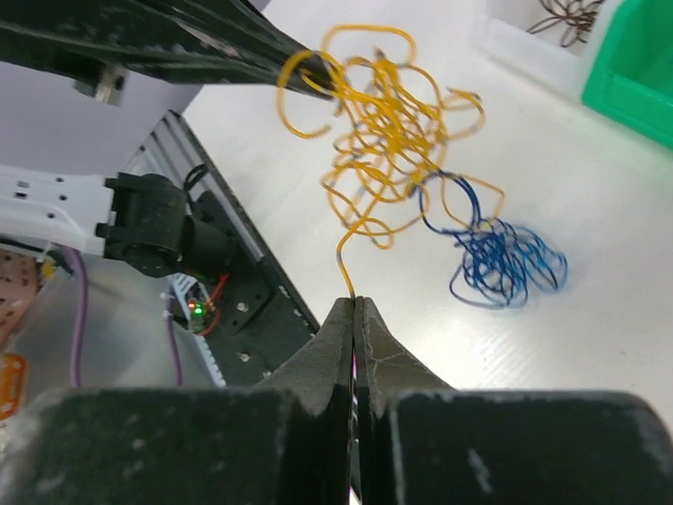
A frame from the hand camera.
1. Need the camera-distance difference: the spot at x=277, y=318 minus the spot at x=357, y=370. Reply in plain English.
by 38.4 cm
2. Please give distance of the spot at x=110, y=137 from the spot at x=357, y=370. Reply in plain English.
It's about 74.7 cm.
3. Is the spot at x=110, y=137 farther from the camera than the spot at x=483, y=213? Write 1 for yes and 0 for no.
1
